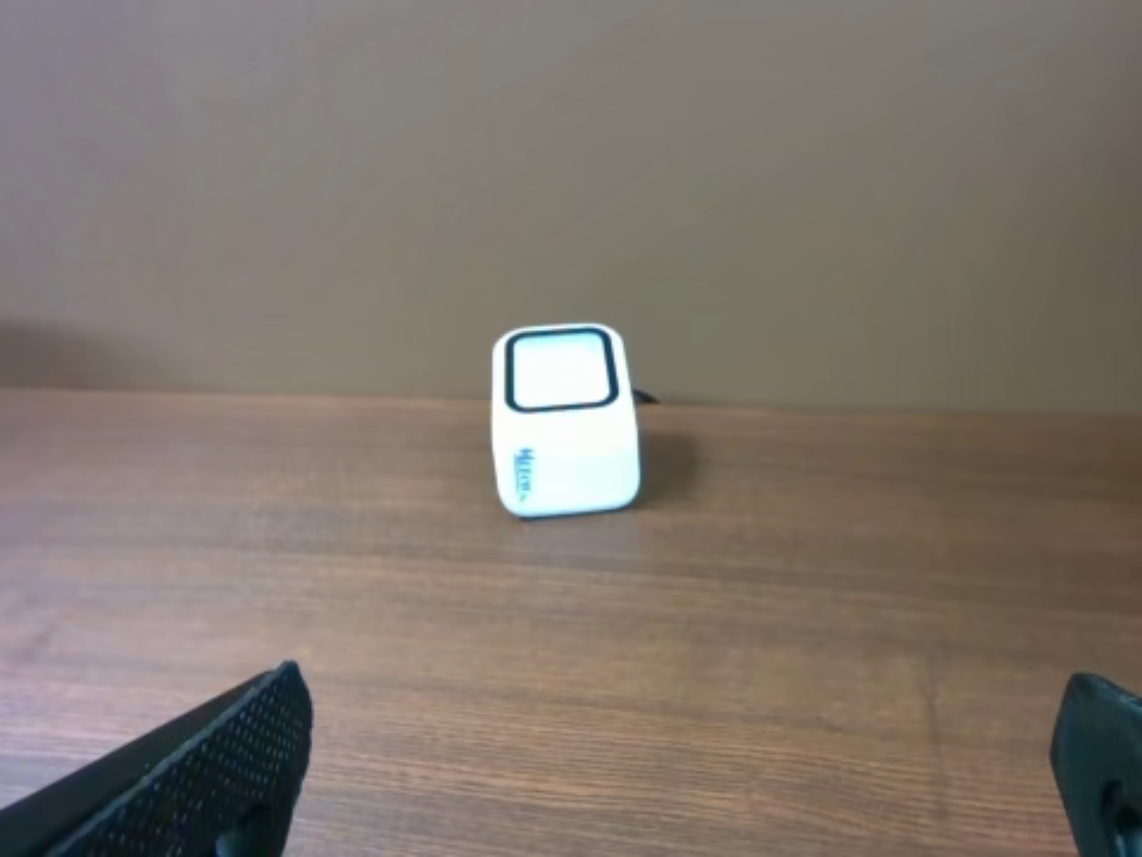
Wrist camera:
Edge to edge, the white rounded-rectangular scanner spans 8.7 centimetres.
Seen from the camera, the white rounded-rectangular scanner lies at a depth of 48.3 centimetres.
